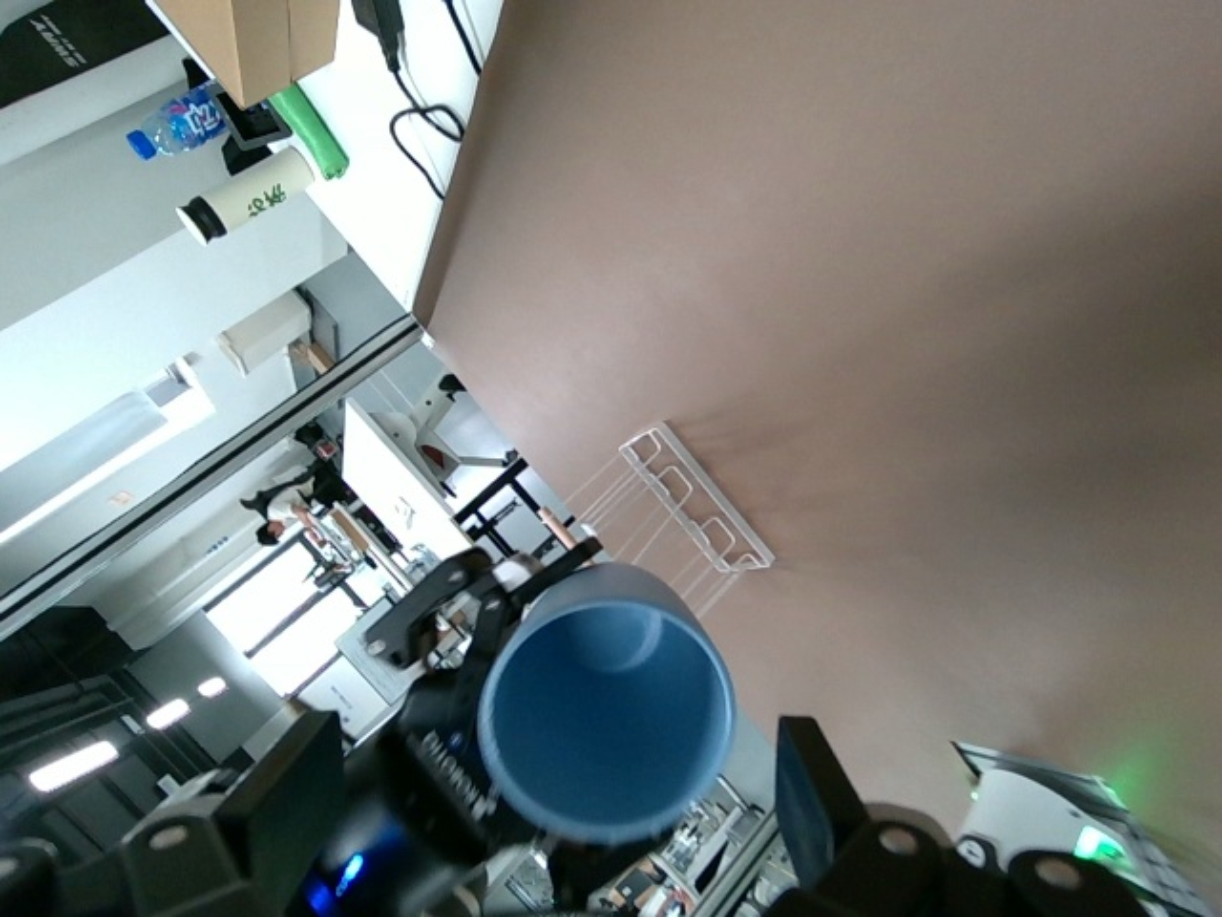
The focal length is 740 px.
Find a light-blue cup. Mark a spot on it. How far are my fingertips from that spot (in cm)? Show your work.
Where the fingertips would meet: at (567, 730), depth ≈ 16.4 cm
Light-blue cup: at (608, 692), depth ≈ 26.3 cm
Ahead = object depth - fingertip depth = 26.3 - 16.4 = 9.9 cm
Right of the fingertips ≈ 0.8 cm
Down from the fingertips ≈ 2.2 cm
Distance = sqrt(ahead^2 + right^2 + down^2) = sqrt(9.9^2 + 0.8^2 + 2.2^2) = 10.2 cm
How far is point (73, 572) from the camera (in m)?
1.065
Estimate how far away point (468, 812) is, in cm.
27.7
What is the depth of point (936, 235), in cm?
47.2
